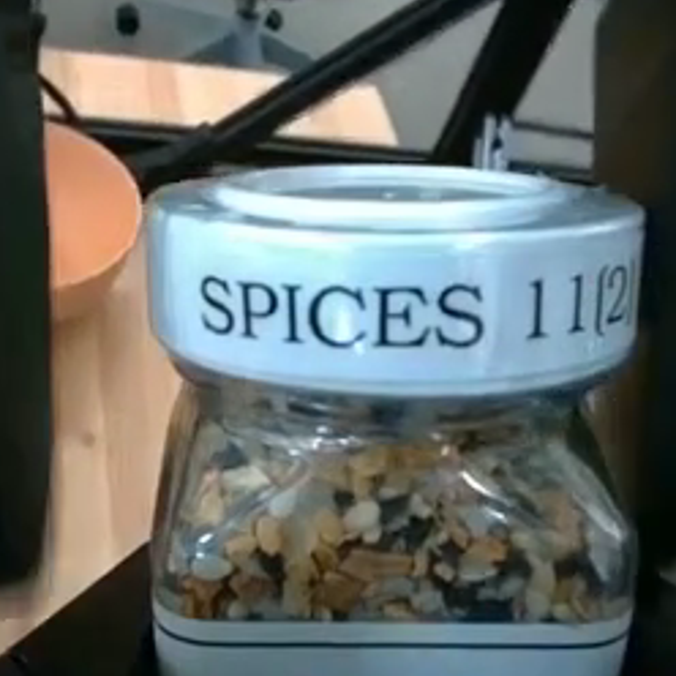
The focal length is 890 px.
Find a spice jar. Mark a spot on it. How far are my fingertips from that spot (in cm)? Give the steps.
Where the fingertips would meet: at (356, 574), depth ≈ 11.0 cm
Spice jar: at (391, 505), depth ≈ 7.2 cm
Forward = object depth - fingertip depth = 7.2 - 11.0 = -3.8 cm
Right of the fingertips ≈ -0.1 cm
Down from the fingertips ≈ -1.2 cm
Total distance = √(forward² + right² + down²) = √((-3.8)² + (-0.1)² + (-1.2)²) = 4.0 cm
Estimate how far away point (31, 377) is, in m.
0.105
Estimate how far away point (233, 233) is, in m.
0.068
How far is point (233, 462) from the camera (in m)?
0.076
